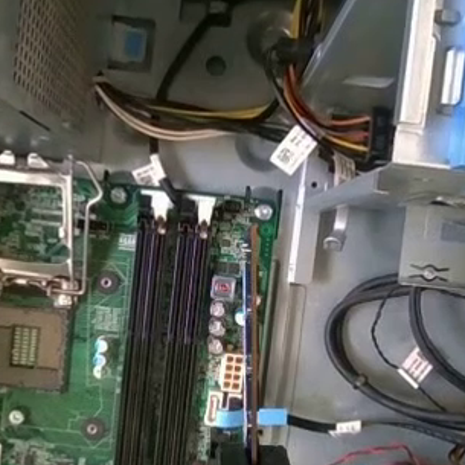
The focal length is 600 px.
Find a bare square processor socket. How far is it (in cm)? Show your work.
Pixel: (28, 349)
Edge pixels: (23, 386), (29, 308)
Size in the image = √((29 − 23)² + (386 − 308)²) = 78 px
Real size ≈ 3.9 cm
Distance from the camera = focal length × real size / size in the image = 600 × 3.9 / 78 = 30.0 cm
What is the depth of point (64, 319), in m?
0.301
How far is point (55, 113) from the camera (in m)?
0.221
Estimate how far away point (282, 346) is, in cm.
31.5
